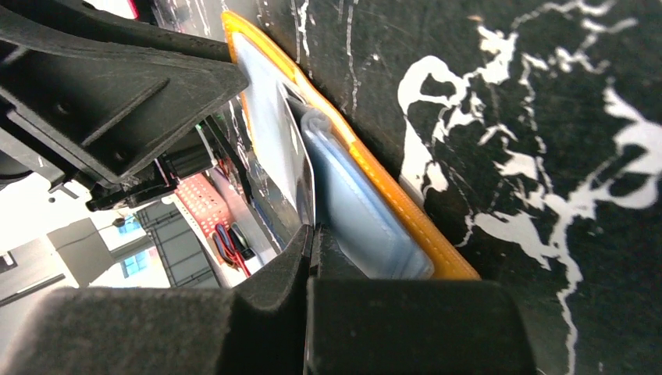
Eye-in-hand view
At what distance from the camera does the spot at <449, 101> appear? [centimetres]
I'd say 7.5 cm.

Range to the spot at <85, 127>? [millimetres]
Looks like 155 mm.

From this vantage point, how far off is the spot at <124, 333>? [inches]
The depth is 1.2 in.

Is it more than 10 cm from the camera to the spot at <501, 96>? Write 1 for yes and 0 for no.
0

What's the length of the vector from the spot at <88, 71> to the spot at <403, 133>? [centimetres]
It's about 14.0 cm.

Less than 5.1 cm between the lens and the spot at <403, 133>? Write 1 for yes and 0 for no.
0

